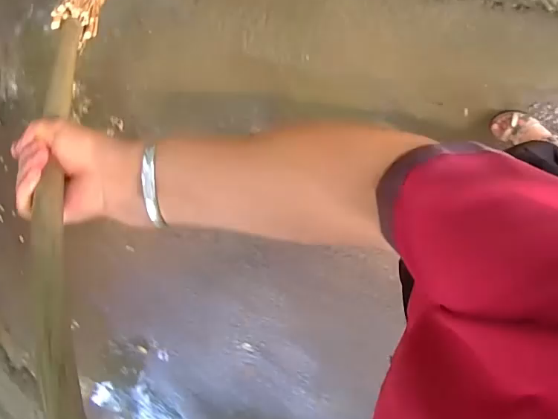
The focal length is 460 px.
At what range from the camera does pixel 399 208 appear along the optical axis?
256mm

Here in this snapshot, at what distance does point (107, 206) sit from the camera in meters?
0.337

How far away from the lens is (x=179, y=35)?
138.5 cm

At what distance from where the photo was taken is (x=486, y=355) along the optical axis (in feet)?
0.584

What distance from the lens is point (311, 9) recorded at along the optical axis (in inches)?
46.82

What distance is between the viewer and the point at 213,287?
5.496ft
